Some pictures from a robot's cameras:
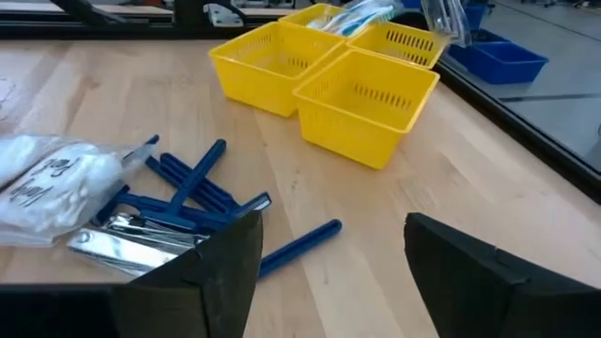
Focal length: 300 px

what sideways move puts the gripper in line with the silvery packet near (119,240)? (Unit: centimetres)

13.7 cm to the left

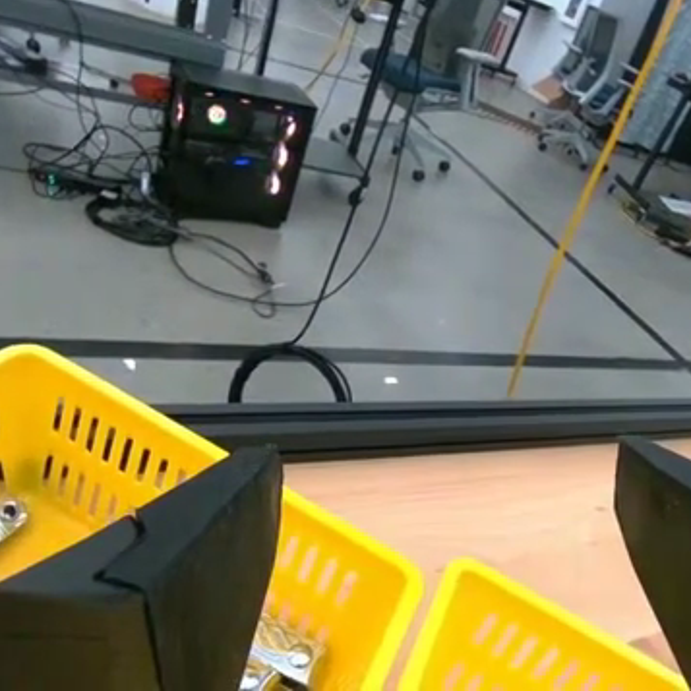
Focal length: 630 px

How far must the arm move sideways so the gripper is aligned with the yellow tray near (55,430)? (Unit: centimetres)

12.5 cm to the left

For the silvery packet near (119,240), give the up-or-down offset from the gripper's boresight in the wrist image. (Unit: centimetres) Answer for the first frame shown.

6.3 cm down

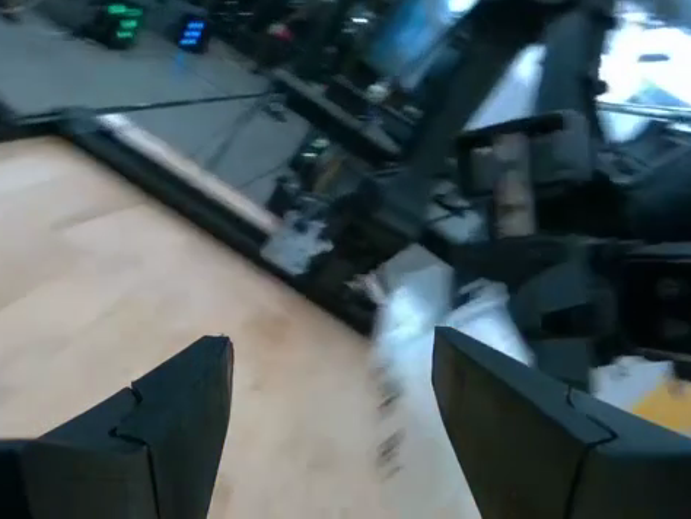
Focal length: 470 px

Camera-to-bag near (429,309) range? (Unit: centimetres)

around 20.3 cm

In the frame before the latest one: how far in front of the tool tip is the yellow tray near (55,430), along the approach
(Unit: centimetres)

around 9.5 cm

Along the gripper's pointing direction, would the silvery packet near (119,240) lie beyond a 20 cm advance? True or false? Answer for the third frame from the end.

false

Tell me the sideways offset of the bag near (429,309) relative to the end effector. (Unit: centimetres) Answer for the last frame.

5.1 cm to the right

